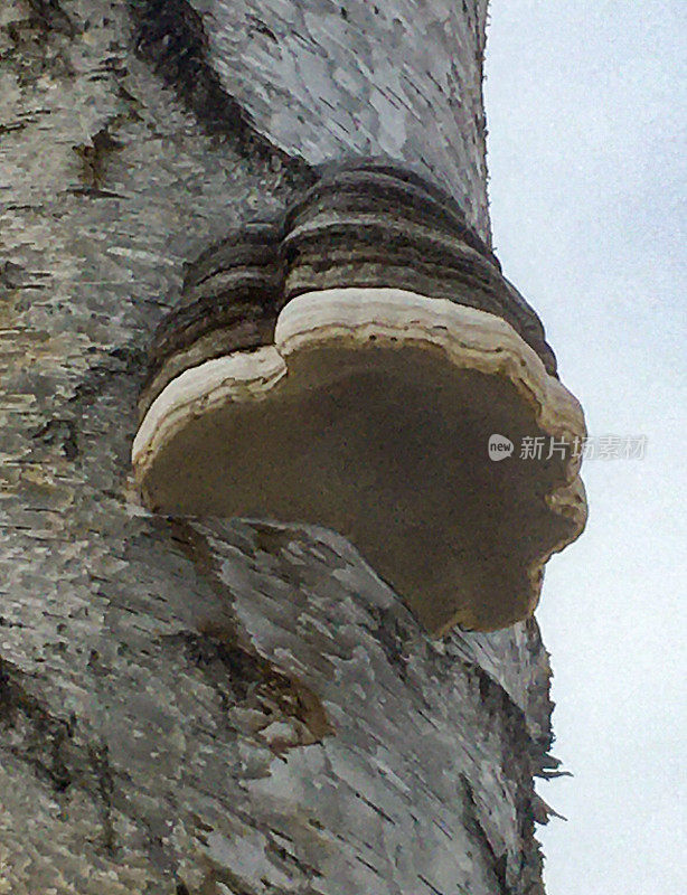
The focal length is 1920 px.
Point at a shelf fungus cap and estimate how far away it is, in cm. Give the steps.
Pixel: (385, 446)
Edges: (157, 389), (583, 497)
Apparent span = √((583 − 157)² + (497 − 389)²) = 439 px
Physical span ≈ 19.0 cm
Distance from the camera = focal length × physical span ÷ apparent span = 1920 × 19.0 ÷ 439 = 83.1 cm
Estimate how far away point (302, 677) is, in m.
0.837
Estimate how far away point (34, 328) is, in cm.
90.7
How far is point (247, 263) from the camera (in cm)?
85.7
